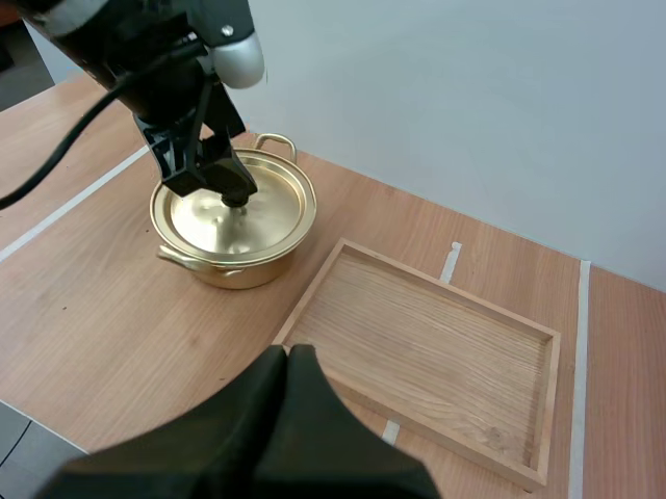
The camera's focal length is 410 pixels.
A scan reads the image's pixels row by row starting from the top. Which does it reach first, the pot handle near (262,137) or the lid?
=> the pot handle
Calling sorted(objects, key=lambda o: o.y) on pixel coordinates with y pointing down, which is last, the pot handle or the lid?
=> the lid
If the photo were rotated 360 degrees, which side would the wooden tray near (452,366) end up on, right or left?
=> right
